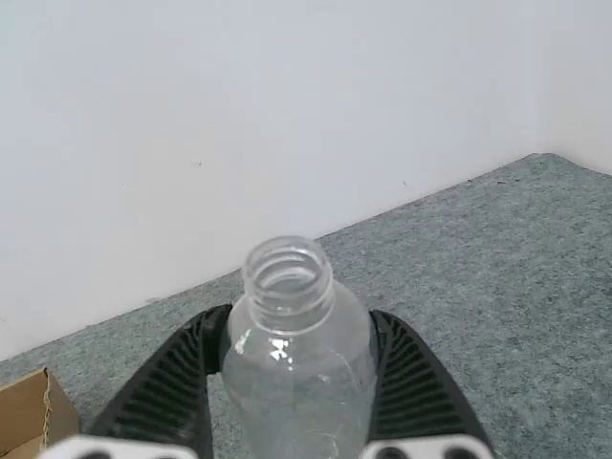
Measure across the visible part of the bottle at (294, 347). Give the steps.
Real size ≈ 4.0 cm
Opposite edges: (227, 347), (377, 347)
Apparent size = 377 − 227 = 150 px
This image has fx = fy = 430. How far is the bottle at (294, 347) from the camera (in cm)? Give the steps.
Distance from the camera = focal length × real size / apparent size = 430 × 4.0 / 150 = 11.5 cm
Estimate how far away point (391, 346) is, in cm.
10.8
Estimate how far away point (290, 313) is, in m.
0.109
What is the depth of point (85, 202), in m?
0.428
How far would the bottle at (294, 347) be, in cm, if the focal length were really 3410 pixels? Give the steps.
Distance from the camera = focal length × real size / apparent size = 3410 × 4.0 / 150 = 90.9 cm
